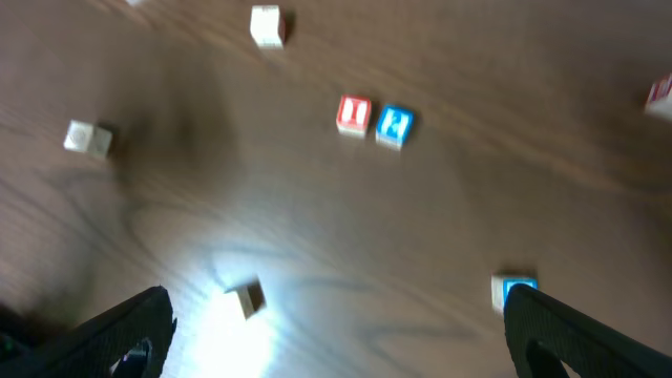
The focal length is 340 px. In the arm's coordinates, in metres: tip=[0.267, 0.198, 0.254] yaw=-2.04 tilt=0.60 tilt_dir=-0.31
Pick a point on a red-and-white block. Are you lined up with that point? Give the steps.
Red-and-white block: pixel (353, 116)
Spot straight below the gripper: (361, 262)
Offset right in the picture: about -0.006 m
Offset up in the picture: about 0.146 m
Picture right, in the arm's axes = (cos(yaw), sin(yaw)) = (cos(-2.04), sin(-2.04)) = (-0.452, -0.892)
Picture up, in the arm's axes = (-sin(yaw), cos(yaw)) = (0.892, -0.452)
Move = offset right * picture right + offset up * picture up = -0.006 * (-0.452, -0.892) + 0.146 * (0.892, -0.452) = (0.133, -0.061) m
New position = tip + move = (0.267, 0.198) + (0.133, -0.061) = (0.400, 0.137) m
Distance to move = sqrt(0.133^2 + (-0.061)^2) = 0.146 m
Lined up (within 0.02 m)? 0.146 >= 0.02, so no
